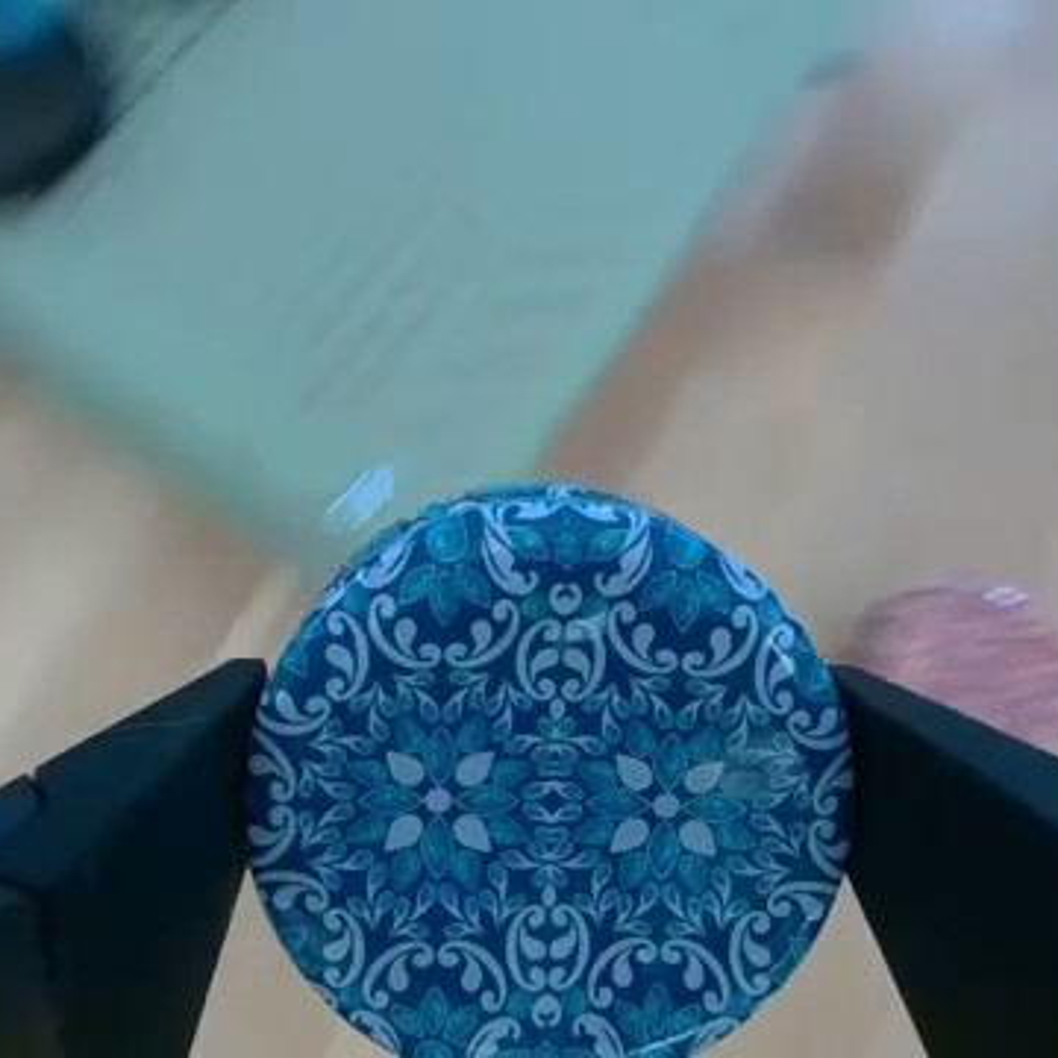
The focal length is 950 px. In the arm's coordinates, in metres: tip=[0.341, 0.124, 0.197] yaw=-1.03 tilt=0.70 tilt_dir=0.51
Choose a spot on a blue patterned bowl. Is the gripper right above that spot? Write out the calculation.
Blue patterned bowl: at (551, 771)
Where the gripper would land: (537, 704)
Gap right in the picture ≈ -0.001 m
Gap up in the picture ≈ -0.009 m
Picture right, in the arm's axes = (cos(yaw), sin(yaw)) = (cos(-1.03), sin(-1.03)) = (0.515, -0.857)
Picture up, in the arm's axes = (-sin(yaw), cos(yaw)) = (0.857, 0.515)
Move = gap right · picture right + gap up · picture up = -0.001 · (0.515, -0.857) + (-0.009) · (0.857, 0.515) = (-0.008, -0.004) m
Target = tip + move = (0.341, 0.124) + (-0.008, -0.004) = (0.333, 0.120) m
Distance to move = √((-0.008)² + (-0.004)²) = 0.009 m
Lined up (within 0.02 m)? 0.009 < 0.02, so yes
